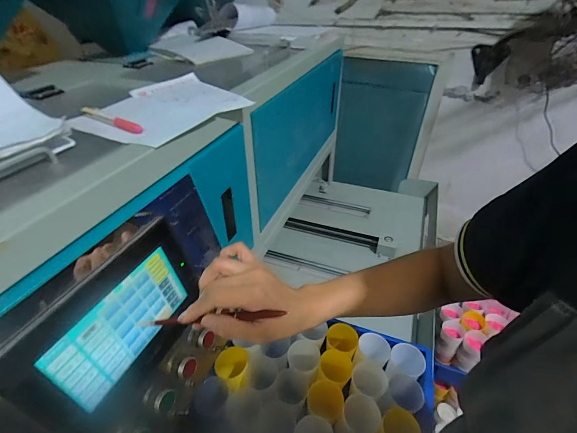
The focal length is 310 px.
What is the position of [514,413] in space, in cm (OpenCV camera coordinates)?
(14.6, 12.7, 19.9)

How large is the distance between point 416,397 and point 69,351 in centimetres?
54.1

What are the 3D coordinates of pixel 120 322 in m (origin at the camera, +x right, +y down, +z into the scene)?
(-0.177, 0.111, 0.324)

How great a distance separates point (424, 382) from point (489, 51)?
1.317 metres

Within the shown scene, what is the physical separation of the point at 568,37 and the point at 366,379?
1225mm

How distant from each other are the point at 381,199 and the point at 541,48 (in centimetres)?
72.7

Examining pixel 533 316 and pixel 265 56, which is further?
pixel 265 56

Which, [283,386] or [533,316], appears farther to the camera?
[283,386]

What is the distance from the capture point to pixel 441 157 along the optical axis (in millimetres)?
1569

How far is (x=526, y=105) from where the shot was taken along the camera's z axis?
1338 mm

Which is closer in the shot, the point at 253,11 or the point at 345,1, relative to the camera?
the point at 253,11

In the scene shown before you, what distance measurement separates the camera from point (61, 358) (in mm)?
273

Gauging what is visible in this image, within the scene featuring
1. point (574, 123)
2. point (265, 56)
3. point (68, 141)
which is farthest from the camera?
point (574, 123)

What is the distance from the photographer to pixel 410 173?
164.1 cm

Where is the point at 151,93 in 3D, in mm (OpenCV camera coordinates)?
(-234, -210, 525)

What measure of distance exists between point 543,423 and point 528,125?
151.8cm

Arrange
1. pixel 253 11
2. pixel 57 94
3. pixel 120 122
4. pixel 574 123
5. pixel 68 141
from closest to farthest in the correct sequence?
pixel 68 141
pixel 120 122
pixel 57 94
pixel 253 11
pixel 574 123

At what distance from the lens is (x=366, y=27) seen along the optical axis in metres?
1.307

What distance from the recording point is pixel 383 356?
600 millimetres

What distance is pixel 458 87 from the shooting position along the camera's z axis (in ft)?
4.541

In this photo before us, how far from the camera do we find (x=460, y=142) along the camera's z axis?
1.502m

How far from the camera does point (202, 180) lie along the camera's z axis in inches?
19.44

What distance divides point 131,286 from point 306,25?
135.3 cm
